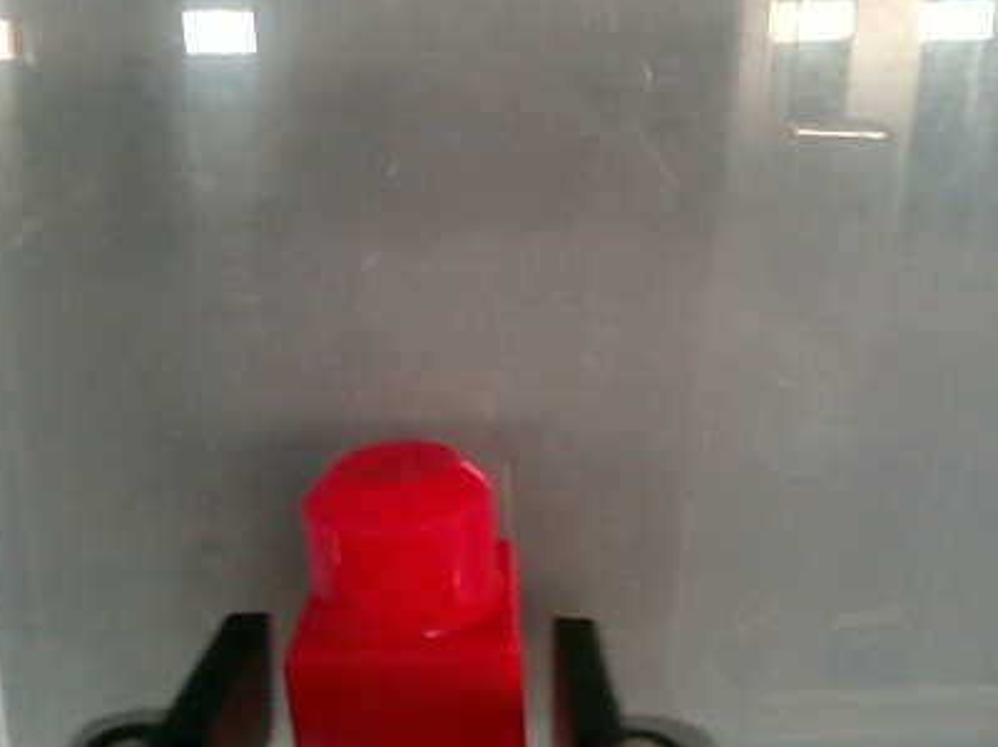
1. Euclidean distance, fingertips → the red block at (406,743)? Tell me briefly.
Estimated at 4.0cm.
